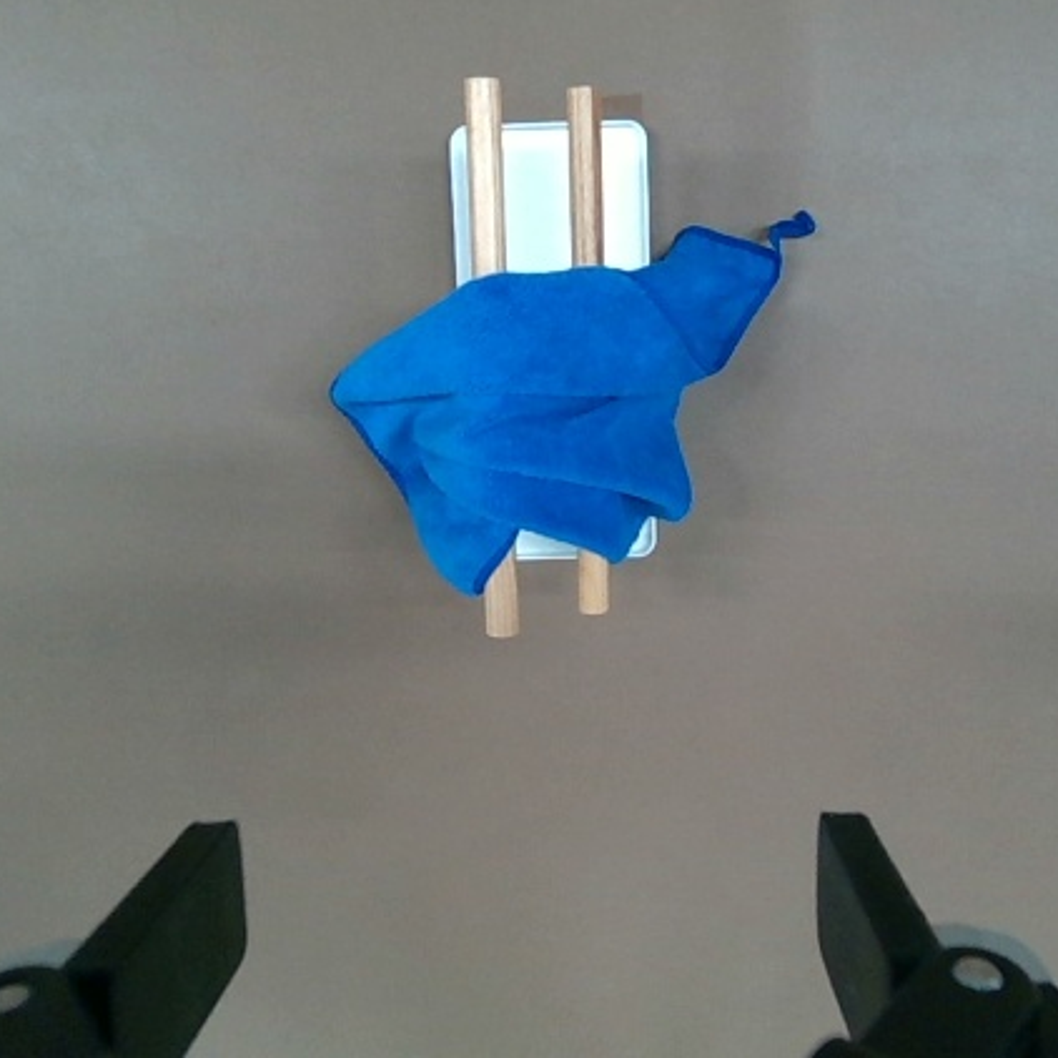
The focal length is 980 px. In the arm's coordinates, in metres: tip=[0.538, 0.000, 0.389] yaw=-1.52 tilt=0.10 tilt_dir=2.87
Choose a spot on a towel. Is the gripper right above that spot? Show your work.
Towel: at (520, 407)
Going straight down, the gripper lands at: (593, 494)
Gap right in the picture: about -0.030 m
Gap up in the picture: about 0.042 m
Picture right, in the arm's axes = (cos(yaw), sin(yaw)) = (cos(-1.52), sin(-1.52)) = (0.051, -0.999)
Picture up, in the arm's axes = (-sin(yaw), cos(yaw)) = (0.999, 0.051)
Move = gap right * picture right + gap up * picture up = -0.030 * (0.051, -0.999) + 0.042 * (0.999, 0.051) = (0.040, 0.032) m
Target = tip + move = (0.538, 0.000) + (0.040, 0.032) = (0.578, 0.032) m
Distance to move = sqrt(0.040^2 + 0.032^2) = 0.051 m
Lined up (within 0.02 m)? 0.051 >= 0.02, so no
